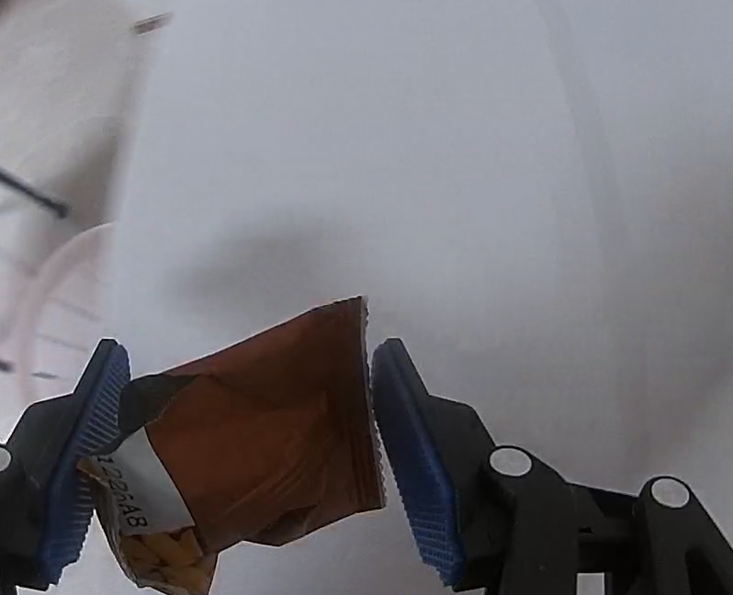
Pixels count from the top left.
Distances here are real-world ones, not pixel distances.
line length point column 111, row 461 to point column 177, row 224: 18.8 cm.
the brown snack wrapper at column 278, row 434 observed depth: 10.2 cm.
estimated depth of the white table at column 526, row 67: 24.6 cm.
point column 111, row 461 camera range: 9.2 cm.
